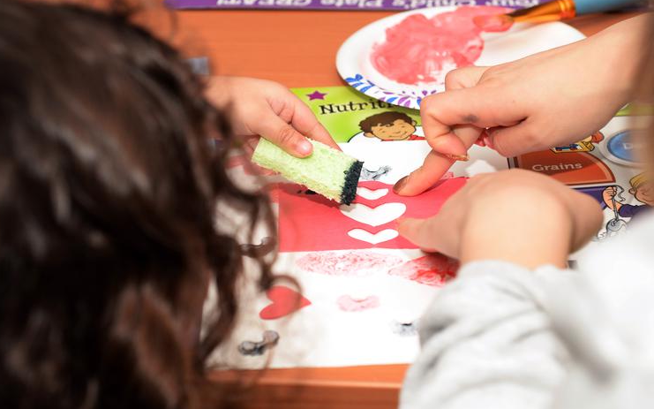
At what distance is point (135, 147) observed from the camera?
0.42 meters

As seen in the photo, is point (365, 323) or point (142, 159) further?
point (365, 323)

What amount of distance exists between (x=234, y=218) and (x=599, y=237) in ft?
0.98

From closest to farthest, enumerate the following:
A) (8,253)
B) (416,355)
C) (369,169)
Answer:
1. (8,253)
2. (416,355)
3. (369,169)

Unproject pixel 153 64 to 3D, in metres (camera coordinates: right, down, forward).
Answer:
(-0.10, -0.08, 0.46)

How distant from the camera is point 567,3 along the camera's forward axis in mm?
929

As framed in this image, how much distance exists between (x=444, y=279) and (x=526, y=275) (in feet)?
0.43

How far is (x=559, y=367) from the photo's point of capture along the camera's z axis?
1.60 ft

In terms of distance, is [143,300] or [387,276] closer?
[143,300]

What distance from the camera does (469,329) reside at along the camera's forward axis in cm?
49

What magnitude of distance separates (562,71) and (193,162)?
397 millimetres

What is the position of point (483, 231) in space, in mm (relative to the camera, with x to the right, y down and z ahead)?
(107, 18, 568)

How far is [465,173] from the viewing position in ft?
2.53

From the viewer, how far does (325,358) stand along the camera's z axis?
585 mm

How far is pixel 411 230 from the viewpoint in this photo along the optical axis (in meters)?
0.67

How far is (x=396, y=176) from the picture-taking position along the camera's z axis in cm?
77

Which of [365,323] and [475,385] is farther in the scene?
[365,323]

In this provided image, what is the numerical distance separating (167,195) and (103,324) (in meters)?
0.08

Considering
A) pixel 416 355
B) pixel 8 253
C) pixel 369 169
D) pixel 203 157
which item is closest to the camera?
pixel 8 253

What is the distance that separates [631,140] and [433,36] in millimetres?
247

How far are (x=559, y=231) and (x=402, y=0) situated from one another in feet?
1.71

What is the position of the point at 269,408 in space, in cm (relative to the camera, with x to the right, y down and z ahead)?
(-4, 14, 58)

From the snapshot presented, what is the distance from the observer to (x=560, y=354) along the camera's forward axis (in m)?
0.50
